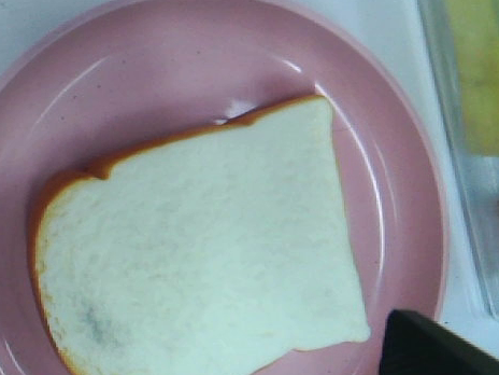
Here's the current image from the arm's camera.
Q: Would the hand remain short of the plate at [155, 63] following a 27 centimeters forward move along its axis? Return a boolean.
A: false
